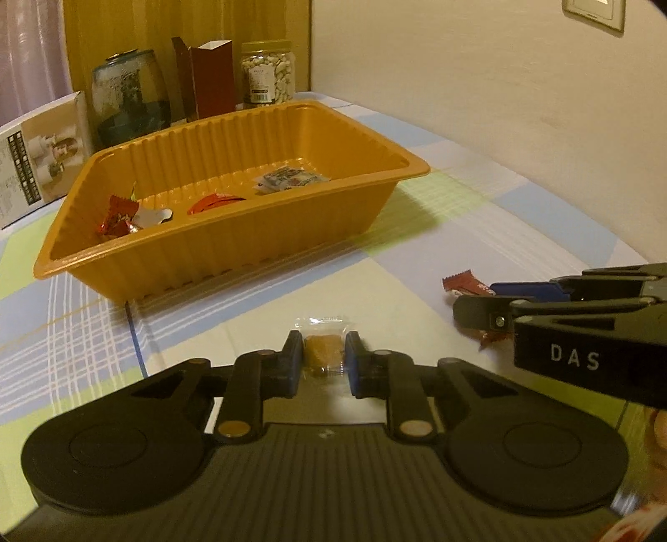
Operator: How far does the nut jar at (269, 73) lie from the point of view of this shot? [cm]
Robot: Close to 46.4cm.
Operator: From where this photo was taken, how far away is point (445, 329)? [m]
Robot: Approximately 0.186m.
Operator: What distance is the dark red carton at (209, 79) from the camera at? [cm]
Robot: It's roughly 40.1cm from the lens.
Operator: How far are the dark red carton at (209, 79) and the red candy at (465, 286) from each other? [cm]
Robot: I'd say 46.1cm.
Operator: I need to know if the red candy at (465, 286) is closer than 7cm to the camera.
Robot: No
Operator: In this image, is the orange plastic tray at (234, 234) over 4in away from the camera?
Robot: Yes
